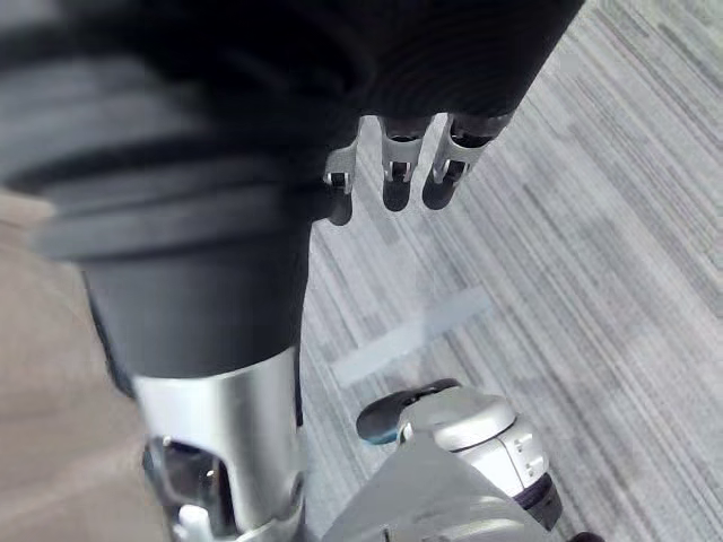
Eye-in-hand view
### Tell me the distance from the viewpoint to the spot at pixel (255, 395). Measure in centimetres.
About 7.2 centimetres from the camera.

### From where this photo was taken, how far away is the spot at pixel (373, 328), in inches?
23.8 inches.

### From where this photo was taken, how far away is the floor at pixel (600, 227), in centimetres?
It's 57.2 centimetres away.

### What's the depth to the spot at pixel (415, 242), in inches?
I'd estimate 24.2 inches.

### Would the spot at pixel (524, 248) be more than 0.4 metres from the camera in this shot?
Yes

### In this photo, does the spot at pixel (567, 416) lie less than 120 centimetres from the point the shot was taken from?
Yes

